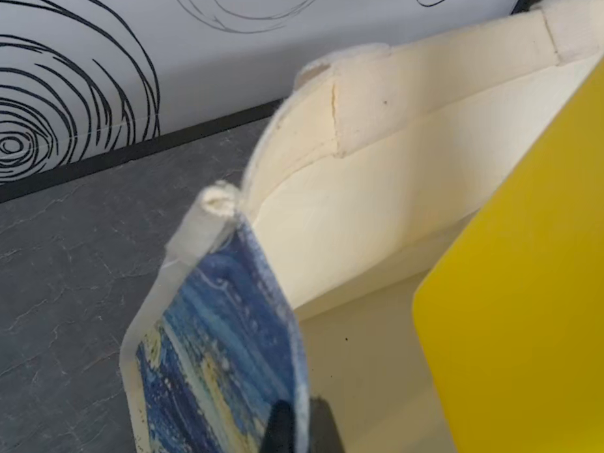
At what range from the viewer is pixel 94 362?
0.35 metres

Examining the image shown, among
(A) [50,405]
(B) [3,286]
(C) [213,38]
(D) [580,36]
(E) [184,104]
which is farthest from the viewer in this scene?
(E) [184,104]

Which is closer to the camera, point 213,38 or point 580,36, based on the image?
point 580,36

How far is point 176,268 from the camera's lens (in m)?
0.11

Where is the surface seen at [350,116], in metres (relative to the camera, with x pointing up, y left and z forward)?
(0.036, -0.017, 0.147)

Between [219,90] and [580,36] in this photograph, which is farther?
[219,90]

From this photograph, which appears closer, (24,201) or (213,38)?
(24,201)

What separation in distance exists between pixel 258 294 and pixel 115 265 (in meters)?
0.34

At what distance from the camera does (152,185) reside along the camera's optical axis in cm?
44.1

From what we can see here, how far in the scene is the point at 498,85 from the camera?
0.18 metres

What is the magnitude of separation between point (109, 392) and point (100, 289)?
80 millimetres

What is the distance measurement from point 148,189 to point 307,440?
39.3 cm

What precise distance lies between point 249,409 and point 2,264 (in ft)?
1.21

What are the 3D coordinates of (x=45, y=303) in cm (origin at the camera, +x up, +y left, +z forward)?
(-5.8, 21.2, 37.0)

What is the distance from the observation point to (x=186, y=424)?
0.13 metres

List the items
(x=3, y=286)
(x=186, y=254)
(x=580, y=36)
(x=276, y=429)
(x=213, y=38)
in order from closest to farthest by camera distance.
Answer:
(x=276, y=429) → (x=186, y=254) → (x=580, y=36) → (x=3, y=286) → (x=213, y=38)

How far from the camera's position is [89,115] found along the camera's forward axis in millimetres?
441

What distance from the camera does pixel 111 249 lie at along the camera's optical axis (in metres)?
0.40

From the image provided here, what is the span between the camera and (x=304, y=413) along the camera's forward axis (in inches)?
3.43

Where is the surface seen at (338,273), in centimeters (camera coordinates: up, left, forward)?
(-1.9, -1.7, 20.7)

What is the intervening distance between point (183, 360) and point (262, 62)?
0.44 m

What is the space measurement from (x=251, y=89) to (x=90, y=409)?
1.166 feet

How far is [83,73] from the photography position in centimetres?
40.5
